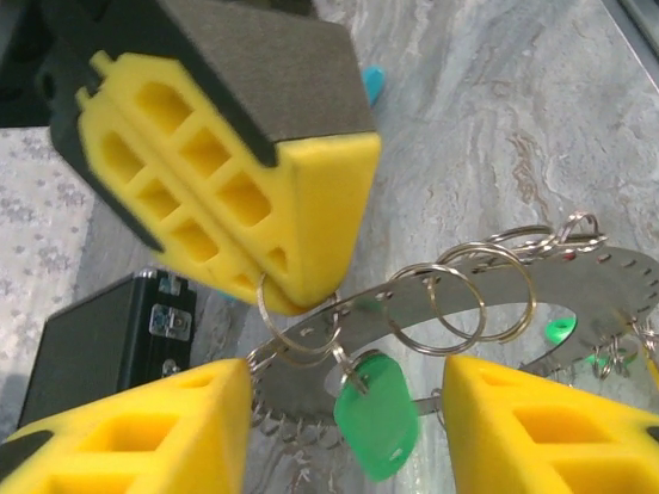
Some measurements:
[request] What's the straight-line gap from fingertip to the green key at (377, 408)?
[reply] 3 cm.
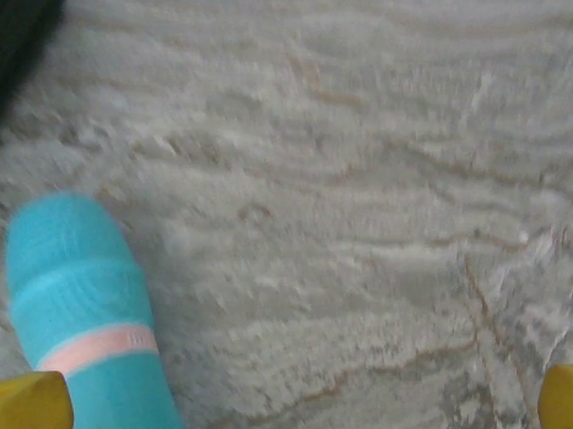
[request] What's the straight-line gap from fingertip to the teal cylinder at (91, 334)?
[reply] 9 cm.
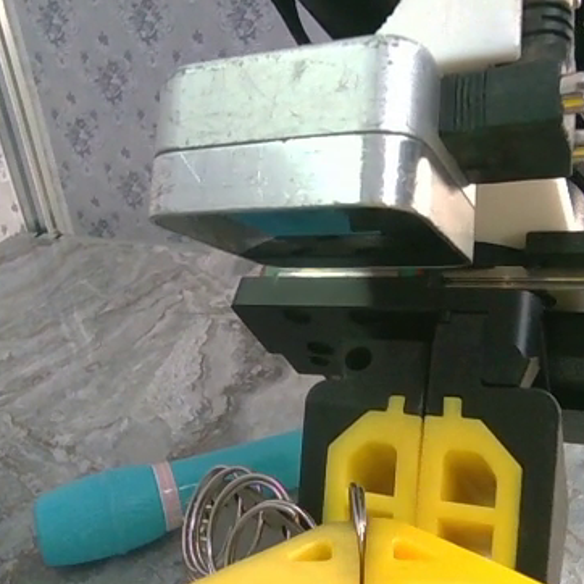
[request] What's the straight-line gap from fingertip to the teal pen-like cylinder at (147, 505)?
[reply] 26 cm.
